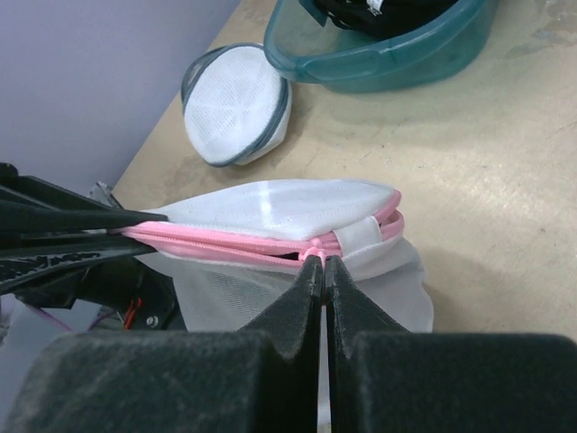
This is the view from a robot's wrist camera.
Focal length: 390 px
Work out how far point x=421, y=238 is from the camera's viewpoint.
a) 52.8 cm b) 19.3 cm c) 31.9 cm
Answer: c) 31.9 cm
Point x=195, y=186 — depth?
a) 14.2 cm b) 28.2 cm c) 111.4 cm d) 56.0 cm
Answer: d) 56.0 cm
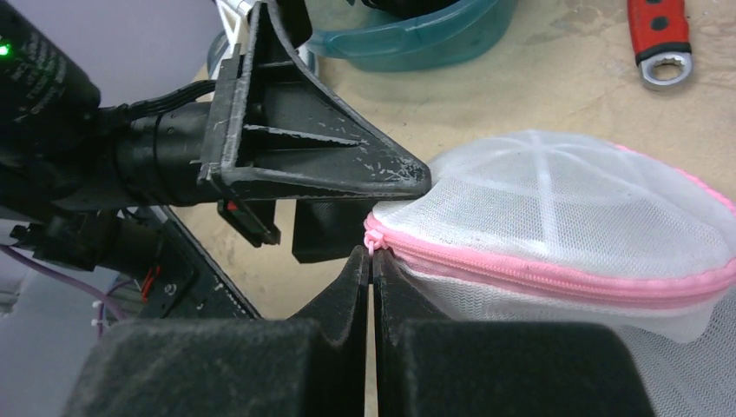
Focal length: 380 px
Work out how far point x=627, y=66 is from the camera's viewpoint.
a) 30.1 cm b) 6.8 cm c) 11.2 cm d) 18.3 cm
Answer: a) 30.1 cm
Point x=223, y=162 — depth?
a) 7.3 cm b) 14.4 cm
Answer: b) 14.4 cm
